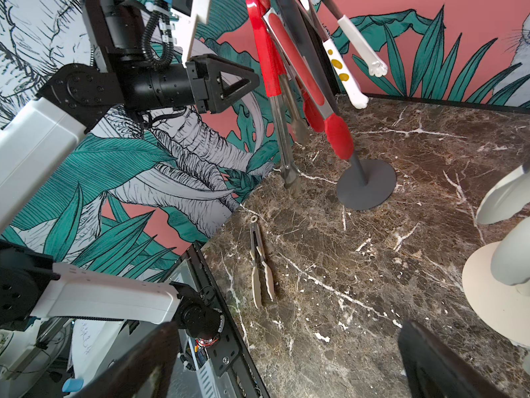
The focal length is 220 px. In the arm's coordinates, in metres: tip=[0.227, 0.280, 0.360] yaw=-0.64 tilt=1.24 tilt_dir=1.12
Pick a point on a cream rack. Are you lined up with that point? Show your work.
Cream rack: at (496, 293)
Spot straight below the gripper: (397, 392)
Offset right in the picture ≈ 0.169 m
Offset up in the picture ≈ 0.102 m
Picture right, in the arm's axes = (cos(yaw), sin(yaw)) = (cos(-0.64), sin(-0.64)) = (0.802, -0.597)
Picture up, in the arm's axes = (-sin(yaw), cos(yaw)) = (0.597, 0.802)
Move = offset right × picture right + offset up × picture up = 0.169 × (0.802, -0.597) + 0.102 × (0.597, 0.802) = (0.196, -0.019) m
Target = tip + move = (0.227, 0.280) + (0.196, -0.019) = (0.423, 0.261) m
Length of the move = √(0.196² + (-0.019)²) = 0.197 m
Lined up (within 0.02 m)? 0.197 ≥ 0.02, so no
